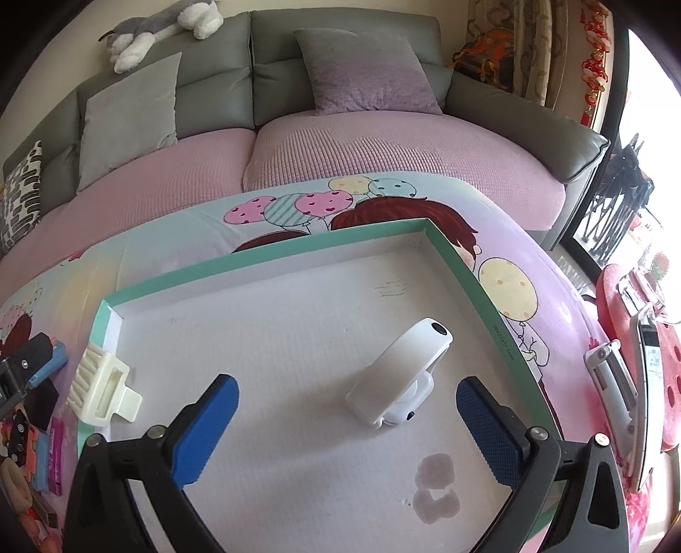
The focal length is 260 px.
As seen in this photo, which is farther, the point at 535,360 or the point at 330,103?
the point at 330,103

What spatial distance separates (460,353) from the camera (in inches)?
6.21

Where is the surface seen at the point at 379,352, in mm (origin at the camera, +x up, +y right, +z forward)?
(-33, 21, 161)

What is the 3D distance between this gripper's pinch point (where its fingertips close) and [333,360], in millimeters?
30

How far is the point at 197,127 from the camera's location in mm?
588

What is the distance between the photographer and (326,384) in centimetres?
14.8

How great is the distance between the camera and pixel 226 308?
18.2 centimetres

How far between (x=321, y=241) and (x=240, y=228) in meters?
0.110

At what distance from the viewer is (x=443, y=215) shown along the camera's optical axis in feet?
0.819

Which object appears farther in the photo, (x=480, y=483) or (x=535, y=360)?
(x=535, y=360)

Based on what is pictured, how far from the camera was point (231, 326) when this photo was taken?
17.2 centimetres

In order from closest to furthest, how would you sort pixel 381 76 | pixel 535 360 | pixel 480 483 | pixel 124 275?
pixel 480 483 < pixel 535 360 < pixel 124 275 < pixel 381 76

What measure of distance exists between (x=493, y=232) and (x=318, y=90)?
639mm

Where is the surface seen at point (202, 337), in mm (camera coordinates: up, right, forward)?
(-26, -102, 167)

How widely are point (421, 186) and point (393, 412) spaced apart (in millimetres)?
271

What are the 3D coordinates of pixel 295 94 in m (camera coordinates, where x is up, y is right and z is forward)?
(0.638, -0.153, 0.616)

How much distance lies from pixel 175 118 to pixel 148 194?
1.468 feet

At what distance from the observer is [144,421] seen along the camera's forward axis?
126mm

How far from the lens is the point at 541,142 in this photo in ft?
1.543

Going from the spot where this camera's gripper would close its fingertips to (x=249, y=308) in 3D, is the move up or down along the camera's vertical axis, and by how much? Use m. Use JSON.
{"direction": "up", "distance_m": 0.031}

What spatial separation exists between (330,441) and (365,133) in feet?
1.676

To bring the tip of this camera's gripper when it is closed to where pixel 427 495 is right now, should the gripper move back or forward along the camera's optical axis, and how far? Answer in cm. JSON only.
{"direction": "back", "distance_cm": 2.2}

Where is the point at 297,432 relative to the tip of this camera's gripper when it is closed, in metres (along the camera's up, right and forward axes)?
(-0.037, -0.028, 0.002)

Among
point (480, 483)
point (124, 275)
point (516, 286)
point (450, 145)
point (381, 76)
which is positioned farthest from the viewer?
point (381, 76)

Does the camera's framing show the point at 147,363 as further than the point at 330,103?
No

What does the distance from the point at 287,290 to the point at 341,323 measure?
0.161 ft

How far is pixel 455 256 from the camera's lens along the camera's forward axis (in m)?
0.176
